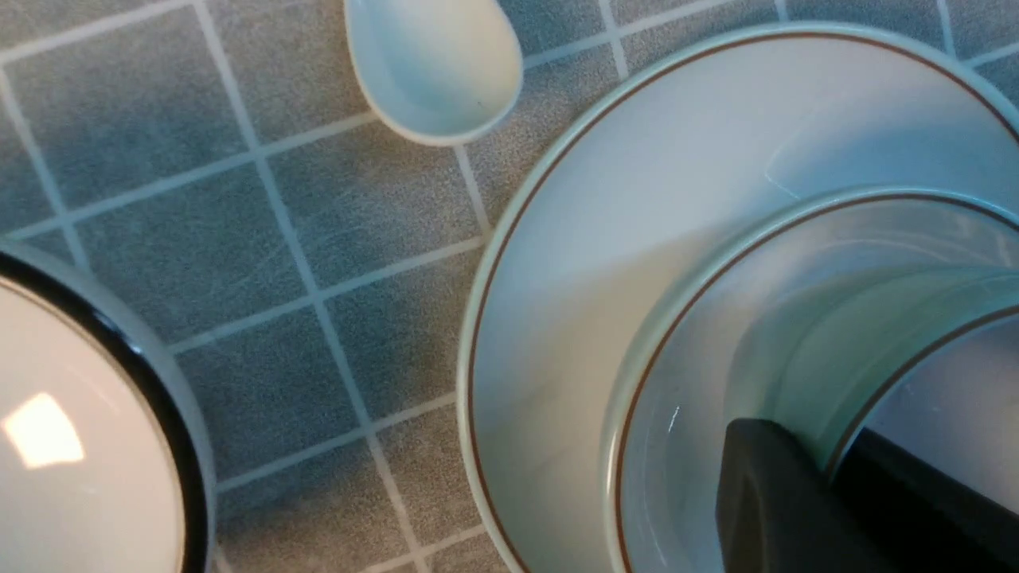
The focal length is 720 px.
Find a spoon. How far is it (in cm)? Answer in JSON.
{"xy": [434, 67], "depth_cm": 16.1}
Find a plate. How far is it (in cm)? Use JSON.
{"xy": [597, 200], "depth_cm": 17.4}
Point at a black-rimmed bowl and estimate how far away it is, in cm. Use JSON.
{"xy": [80, 446], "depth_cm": 14.5}
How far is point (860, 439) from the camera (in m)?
0.109
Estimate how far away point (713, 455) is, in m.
0.183
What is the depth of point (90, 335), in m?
0.124
